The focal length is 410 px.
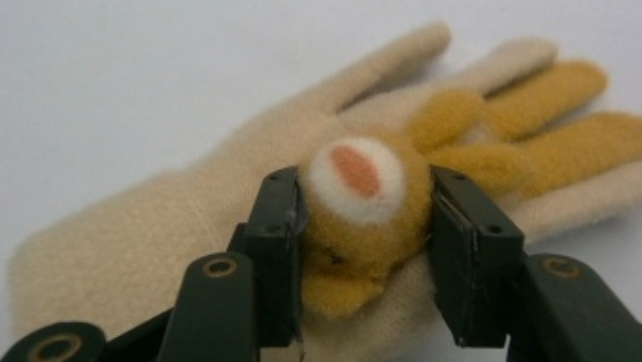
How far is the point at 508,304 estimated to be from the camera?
7.2 centimetres

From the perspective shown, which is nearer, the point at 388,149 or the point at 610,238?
the point at 388,149

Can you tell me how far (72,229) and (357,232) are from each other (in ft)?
0.204

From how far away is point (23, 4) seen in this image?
190mm

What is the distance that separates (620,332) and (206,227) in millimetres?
75

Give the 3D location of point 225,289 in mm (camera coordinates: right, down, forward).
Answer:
(-15, 17, 63)

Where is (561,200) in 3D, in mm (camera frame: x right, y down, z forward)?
(66, 5, 110)

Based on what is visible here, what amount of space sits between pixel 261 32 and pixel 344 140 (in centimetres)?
10.6

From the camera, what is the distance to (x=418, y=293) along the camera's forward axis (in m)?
0.089

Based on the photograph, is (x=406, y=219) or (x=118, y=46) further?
(x=118, y=46)

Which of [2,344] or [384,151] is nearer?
[384,151]

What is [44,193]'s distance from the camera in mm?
139

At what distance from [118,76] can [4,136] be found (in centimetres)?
4.6

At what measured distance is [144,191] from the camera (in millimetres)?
95

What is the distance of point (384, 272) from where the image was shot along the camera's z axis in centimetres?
8.8

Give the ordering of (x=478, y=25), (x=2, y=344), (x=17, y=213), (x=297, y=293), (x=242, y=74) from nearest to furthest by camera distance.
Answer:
(x=297, y=293) → (x=2, y=344) → (x=17, y=213) → (x=242, y=74) → (x=478, y=25)

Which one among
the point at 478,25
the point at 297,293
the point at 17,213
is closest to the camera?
the point at 297,293

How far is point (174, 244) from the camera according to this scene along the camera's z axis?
0.290ft

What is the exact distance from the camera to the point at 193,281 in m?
0.065

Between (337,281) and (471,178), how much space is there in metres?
0.043

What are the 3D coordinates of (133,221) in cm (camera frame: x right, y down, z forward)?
(-4.1, 0.9, 9.1)

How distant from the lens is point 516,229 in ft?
0.235

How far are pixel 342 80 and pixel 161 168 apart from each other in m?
0.070
